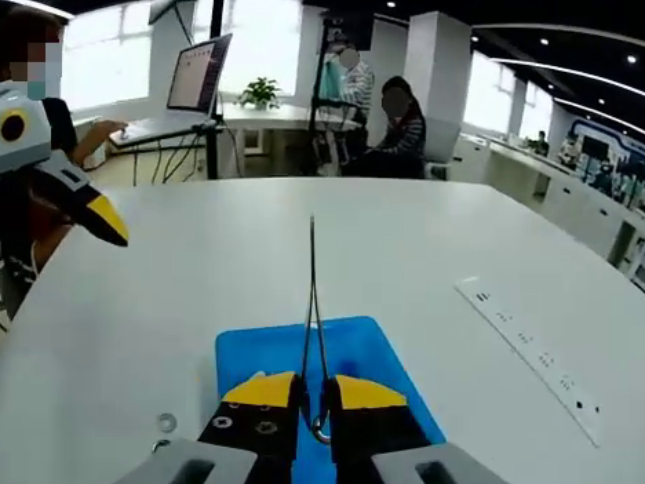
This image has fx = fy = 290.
Between pixel (x=99, y=95) and pixel (x=512, y=446), the lens is nearest to pixel (x=512, y=446).
Looking through the camera, pixel (x=172, y=377) is about 199 millimeters away.
Of pixel (x=488, y=153) and pixel (x=250, y=47), the more distant from the viewpoint is pixel (x=250, y=47).
Pixel (x=201, y=116) sits deeper in the scene than pixel (x=157, y=288), by 366 millimeters.
